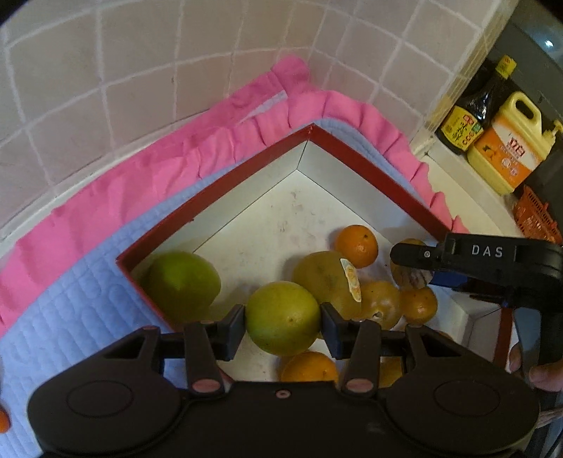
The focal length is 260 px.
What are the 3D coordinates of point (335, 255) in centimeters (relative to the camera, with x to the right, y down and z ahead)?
(3.9, 0.7, 19.4)

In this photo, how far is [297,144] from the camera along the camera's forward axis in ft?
0.820

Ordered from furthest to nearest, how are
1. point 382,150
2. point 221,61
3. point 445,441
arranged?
point 382,150 > point 221,61 > point 445,441

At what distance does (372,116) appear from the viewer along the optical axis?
29.4cm

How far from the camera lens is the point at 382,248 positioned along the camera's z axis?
27.1 centimetres

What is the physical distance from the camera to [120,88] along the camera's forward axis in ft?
0.550

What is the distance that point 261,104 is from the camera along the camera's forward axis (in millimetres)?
305

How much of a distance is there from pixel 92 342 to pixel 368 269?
257mm

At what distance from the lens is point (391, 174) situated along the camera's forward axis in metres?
0.310

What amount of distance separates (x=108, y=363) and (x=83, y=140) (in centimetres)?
21.2

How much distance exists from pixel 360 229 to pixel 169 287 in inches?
6.62

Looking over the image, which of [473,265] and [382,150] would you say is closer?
[473,265]

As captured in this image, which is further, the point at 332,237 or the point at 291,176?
the point at 291,176

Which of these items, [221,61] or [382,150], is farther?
[382,150]

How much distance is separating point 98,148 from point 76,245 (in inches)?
3.68

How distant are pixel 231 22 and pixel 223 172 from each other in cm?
16.5

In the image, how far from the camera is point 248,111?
0.294m

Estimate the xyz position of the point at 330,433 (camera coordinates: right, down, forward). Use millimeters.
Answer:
(10, 40, 45)

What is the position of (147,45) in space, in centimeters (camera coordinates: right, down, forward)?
(-11.4, -16.9, 15.2)

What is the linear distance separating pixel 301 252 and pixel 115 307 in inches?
6.67

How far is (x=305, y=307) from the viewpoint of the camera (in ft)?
0.438

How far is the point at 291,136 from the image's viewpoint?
0.747 feet

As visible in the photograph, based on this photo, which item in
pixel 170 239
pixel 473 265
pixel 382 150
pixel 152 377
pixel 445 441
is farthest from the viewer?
pixel 382 150
